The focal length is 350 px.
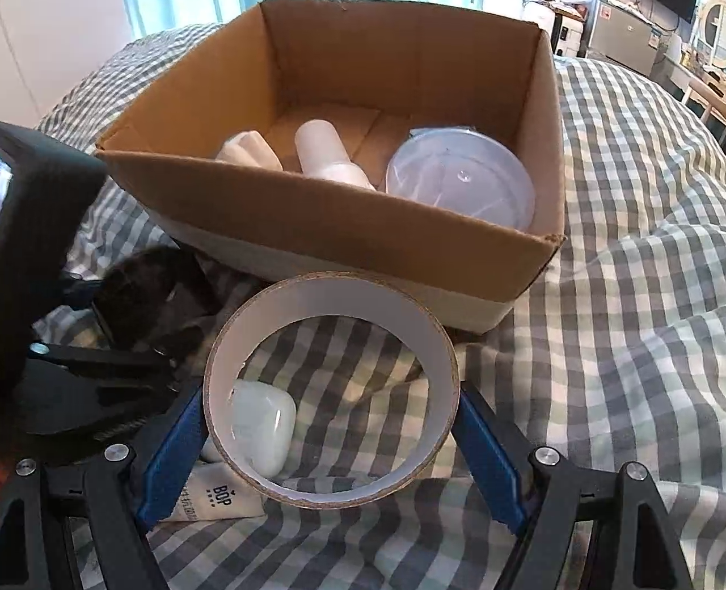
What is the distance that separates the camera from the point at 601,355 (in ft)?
0.475

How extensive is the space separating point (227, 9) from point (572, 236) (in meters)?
1.349

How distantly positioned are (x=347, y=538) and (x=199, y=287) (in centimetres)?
15.4

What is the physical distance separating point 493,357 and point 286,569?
134 millimetres

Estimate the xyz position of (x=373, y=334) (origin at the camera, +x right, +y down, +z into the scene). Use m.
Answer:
(0.006, 0.021, 0.188)

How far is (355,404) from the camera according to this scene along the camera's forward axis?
16.9cm

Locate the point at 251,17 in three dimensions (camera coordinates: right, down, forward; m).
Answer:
(-0.080, -0.212, 0.194)

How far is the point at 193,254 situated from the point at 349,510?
16.7 centimetres

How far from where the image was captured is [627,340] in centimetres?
14.2

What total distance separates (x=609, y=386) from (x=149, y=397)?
0.198 m

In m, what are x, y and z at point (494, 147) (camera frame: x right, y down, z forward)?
(0.057, -0.062, 0.133)

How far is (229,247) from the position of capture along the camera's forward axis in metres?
0.168

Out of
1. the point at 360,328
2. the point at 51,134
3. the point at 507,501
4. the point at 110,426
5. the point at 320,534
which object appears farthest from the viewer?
the point at 51,134

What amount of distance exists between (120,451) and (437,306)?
0.431ft

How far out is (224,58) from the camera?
19.2 cm

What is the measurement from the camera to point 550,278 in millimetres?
183

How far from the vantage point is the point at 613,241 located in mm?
183

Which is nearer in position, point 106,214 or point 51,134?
point 106,214

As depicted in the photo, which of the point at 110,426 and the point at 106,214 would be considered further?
the point at 106,214

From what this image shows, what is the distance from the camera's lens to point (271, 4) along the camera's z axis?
0.642ft

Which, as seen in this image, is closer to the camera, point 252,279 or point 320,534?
point 320,534

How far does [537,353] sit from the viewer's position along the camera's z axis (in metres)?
0.153

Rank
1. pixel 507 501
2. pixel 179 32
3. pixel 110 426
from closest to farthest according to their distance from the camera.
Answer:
pixel 507 501 → pixel 110 426 → pixel 179 32
